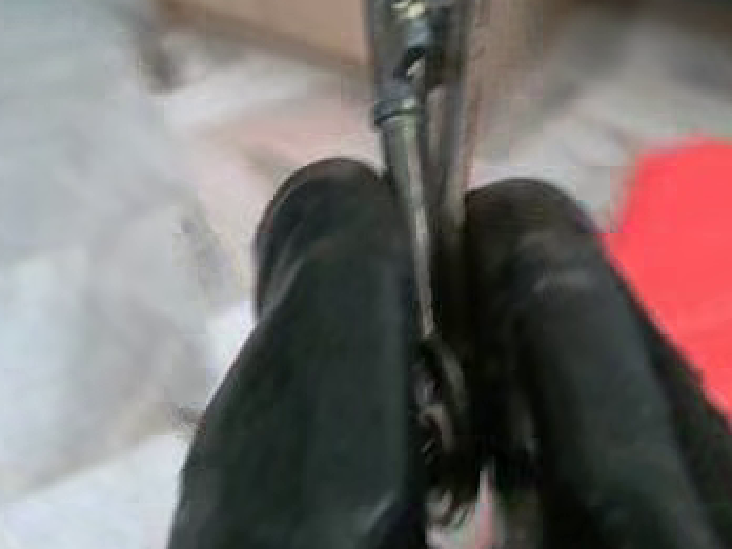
The point at (152, 354) and the metal key @ (421, 32) differ in depth, and the closer of them is the metal key @ (421, 32).
Going straight from the point at (407, 36) to the point at (83, 404) covers ninety-nine centimetres.
Between the point at (83, 404) and the point at (407, 36), the object deeper in the scene is the point at (83, 404).
Seen from the camera, the point at (68, 253) lies at a depth of one hundred fifteen centimetres.
